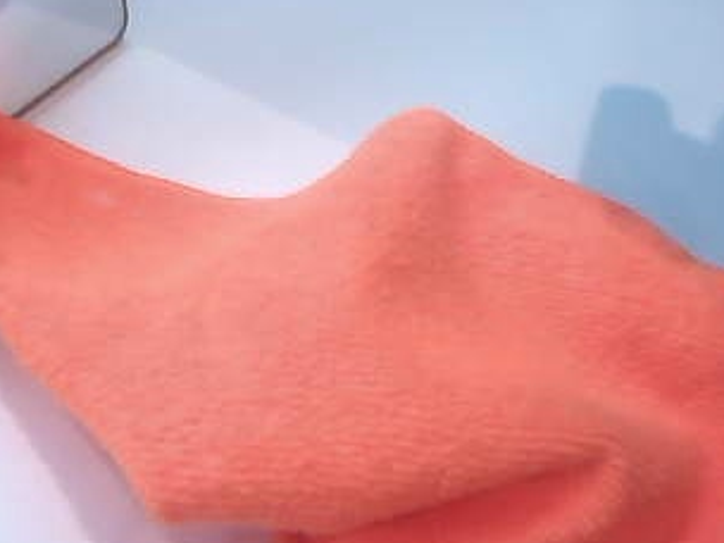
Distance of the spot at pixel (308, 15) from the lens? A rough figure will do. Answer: 14 in
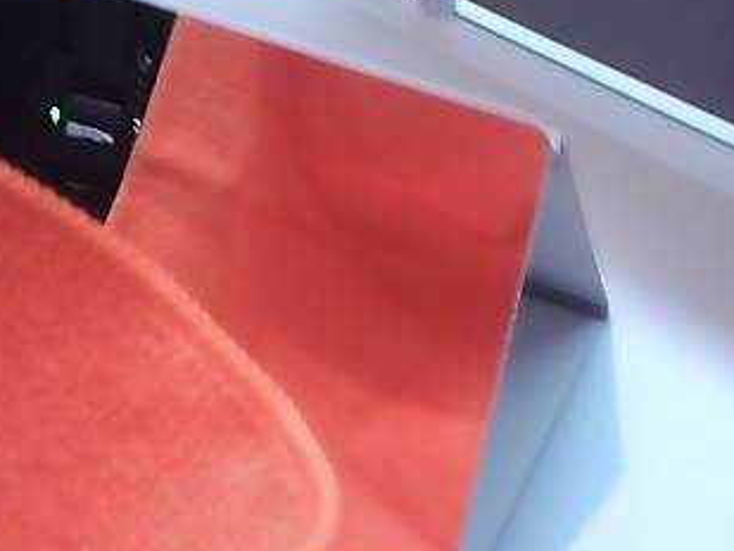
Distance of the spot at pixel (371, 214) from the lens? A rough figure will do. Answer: 12 in
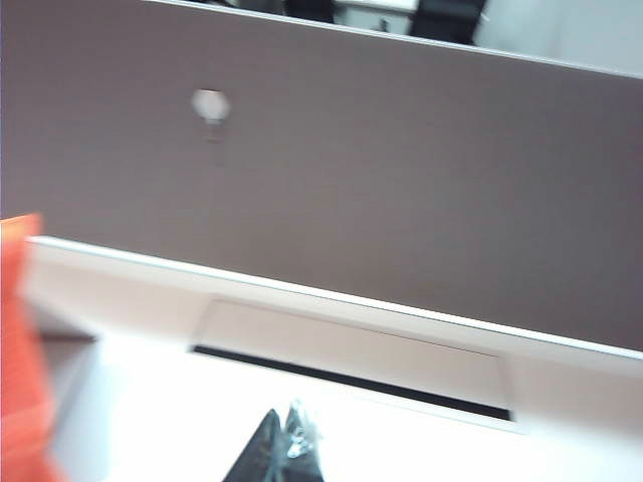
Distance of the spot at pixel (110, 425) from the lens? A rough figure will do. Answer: 18 in
